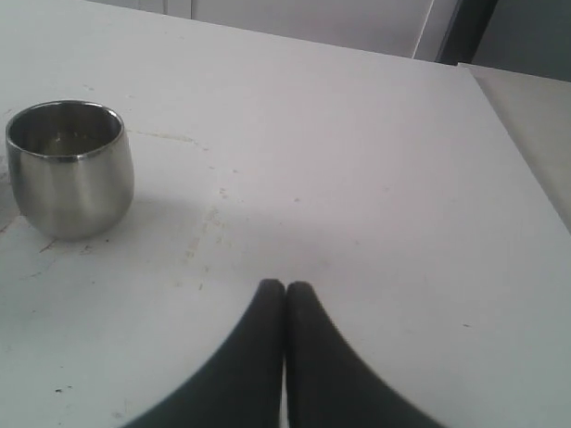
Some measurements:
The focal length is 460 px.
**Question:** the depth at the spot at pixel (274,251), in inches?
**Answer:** 14 inches.

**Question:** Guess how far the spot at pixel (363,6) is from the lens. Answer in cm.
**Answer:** Maybe 80 centimeters.

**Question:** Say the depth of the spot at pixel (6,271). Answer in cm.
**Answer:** Looks like 31 centimeters.

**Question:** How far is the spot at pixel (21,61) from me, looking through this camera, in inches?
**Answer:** Close to 20 inches.

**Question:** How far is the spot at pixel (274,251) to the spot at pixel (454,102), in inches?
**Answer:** approx 16 inches

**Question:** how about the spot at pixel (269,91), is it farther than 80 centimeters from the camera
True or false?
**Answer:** False

